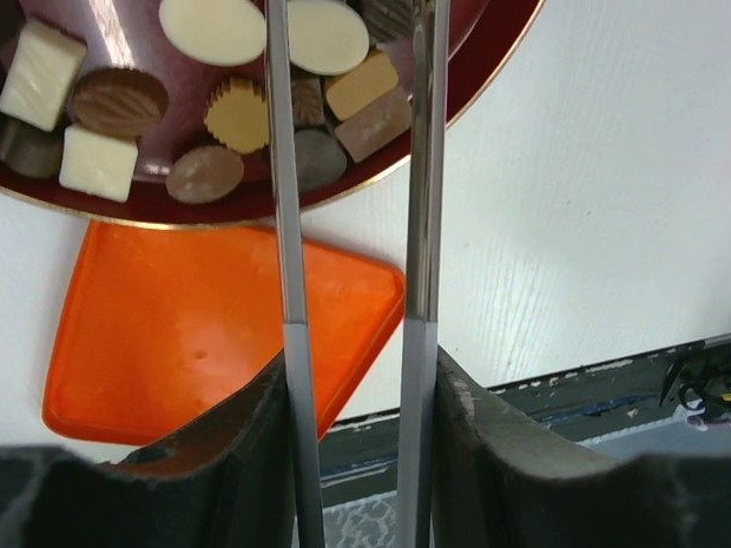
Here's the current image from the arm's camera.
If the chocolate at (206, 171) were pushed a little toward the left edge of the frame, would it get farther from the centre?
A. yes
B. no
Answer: A
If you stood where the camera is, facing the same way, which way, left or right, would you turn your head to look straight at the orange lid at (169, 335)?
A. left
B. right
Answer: A
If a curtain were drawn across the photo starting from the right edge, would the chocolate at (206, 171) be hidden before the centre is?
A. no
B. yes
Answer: A
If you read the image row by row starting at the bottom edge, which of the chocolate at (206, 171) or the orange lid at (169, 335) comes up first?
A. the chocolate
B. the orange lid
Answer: B
